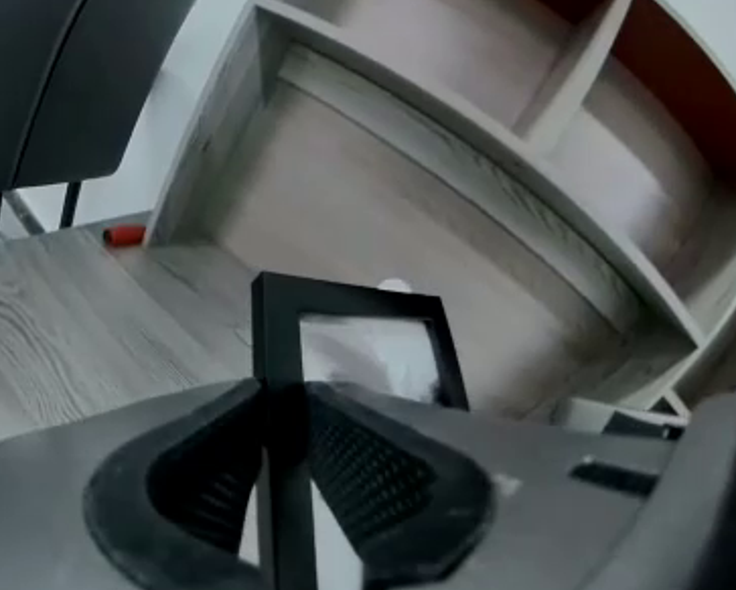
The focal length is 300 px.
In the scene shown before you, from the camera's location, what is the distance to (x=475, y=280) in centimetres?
43.0

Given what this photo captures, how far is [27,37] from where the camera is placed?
3.88 inches

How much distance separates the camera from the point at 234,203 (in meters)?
0.427

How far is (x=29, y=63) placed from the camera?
0.395ft

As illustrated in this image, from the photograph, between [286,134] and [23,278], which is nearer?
[23,278]

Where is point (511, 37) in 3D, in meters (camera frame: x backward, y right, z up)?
(-0.299, 0.201, 0.298)

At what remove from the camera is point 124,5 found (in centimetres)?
16.1

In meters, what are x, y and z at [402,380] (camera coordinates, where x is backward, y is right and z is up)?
(-0.162, 0.018, -0.043)

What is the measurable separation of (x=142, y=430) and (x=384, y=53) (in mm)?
300

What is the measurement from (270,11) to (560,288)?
19.18 inches

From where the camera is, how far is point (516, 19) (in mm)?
288

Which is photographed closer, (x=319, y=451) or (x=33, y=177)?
(x=319, y=451)

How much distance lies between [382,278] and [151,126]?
477mm

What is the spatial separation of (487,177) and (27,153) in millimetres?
582

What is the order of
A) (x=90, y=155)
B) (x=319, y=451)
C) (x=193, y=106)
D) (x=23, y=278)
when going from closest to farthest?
1. (x=319, y=451)
2. (x=23, y=278)
3. (x=90, y=155)
4. (x=193, y=106)

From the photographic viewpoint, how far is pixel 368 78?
12.36 inches

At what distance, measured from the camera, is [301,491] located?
0.385 ft

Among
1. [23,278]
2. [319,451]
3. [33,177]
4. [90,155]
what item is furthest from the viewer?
[90,155]

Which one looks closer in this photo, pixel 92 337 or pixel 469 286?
pixel 92 337

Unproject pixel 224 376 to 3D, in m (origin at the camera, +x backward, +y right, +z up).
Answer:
(-0.302, -0.147, -0.092)

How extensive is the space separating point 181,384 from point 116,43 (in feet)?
1.298

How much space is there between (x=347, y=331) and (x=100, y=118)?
442 millimetres

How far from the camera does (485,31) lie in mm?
300
